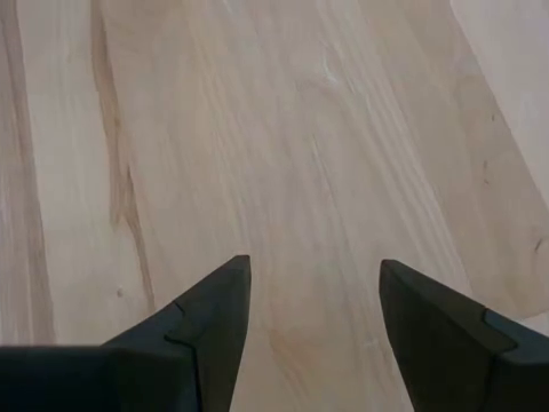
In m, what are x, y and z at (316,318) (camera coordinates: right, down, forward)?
(0.019, 0.050, 0.163)

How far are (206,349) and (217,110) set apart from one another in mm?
150

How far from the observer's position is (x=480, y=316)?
7.0cm

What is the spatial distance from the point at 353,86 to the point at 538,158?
0.096 meters

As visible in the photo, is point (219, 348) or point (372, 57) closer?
point (219, 348)

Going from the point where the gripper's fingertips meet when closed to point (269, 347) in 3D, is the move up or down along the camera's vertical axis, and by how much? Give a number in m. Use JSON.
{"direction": "down", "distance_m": 0.043}

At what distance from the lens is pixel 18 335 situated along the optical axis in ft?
0.555

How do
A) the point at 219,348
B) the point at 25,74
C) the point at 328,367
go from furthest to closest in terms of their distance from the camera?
the point at 25,74 > the point at 328,367 > the point at 219,348

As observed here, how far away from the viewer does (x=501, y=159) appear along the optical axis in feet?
0.574

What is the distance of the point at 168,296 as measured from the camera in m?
0.169

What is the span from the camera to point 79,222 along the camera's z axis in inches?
7.12

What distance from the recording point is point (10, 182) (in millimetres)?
188

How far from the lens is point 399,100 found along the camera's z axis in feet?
0.611

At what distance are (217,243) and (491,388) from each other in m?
0.131

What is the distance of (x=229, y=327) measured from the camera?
7.7cm

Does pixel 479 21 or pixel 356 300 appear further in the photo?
pixel 479 21

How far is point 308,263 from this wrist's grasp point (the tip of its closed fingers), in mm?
61

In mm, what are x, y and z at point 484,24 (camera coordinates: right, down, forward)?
(113, -97, 194)

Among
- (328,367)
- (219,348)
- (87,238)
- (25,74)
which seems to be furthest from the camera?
(25,74)

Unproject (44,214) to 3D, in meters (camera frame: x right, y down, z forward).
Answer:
(-0.113, 0.004, 0.183)

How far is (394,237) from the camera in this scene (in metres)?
0.169

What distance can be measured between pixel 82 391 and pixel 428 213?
16.4cm

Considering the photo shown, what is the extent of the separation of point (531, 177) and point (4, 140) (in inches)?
10.47

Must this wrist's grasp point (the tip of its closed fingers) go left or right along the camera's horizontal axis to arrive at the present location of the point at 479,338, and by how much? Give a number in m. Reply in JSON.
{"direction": "right", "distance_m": 0.022}

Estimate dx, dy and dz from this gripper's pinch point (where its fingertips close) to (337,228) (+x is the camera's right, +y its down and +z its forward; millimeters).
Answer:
(17, -9, 63)

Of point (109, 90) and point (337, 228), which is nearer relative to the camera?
point (337, 228)

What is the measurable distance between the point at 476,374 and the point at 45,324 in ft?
0.584
